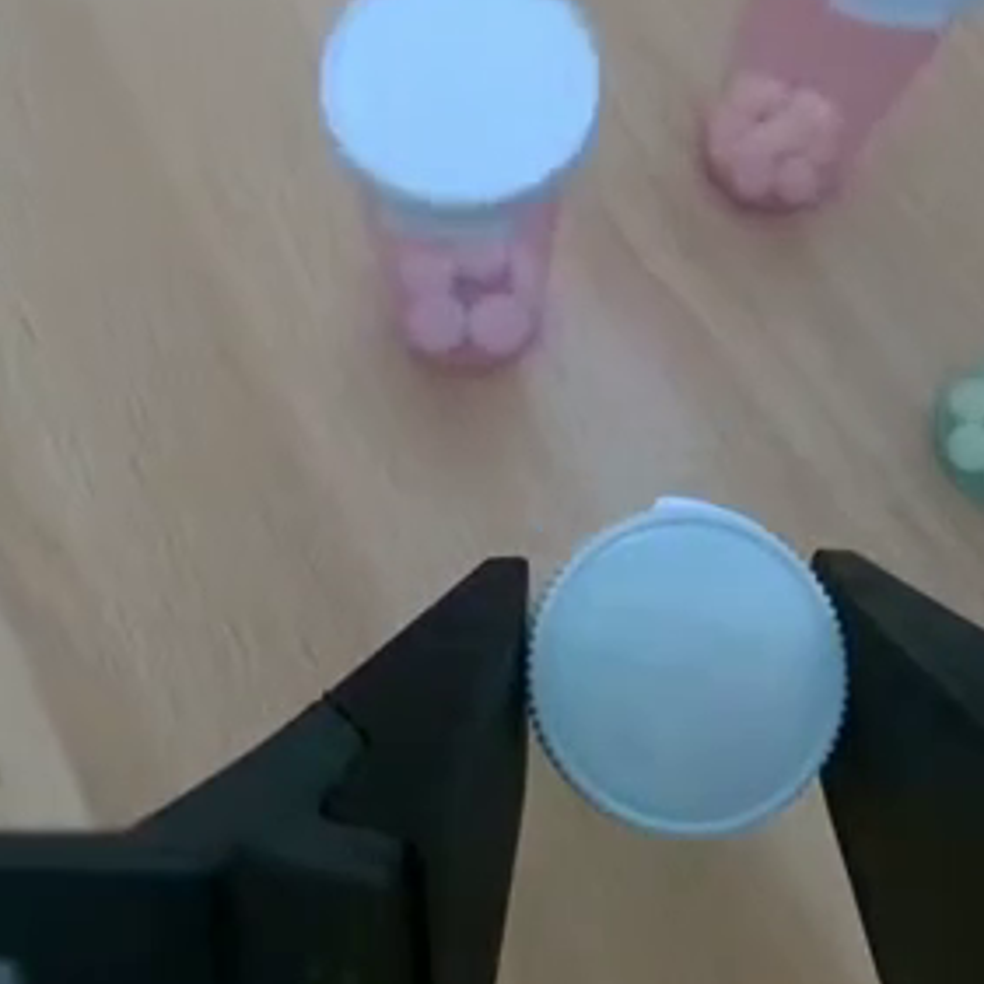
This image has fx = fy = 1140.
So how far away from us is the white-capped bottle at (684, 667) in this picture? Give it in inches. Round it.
3
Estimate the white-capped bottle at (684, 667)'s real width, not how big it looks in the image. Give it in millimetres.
25
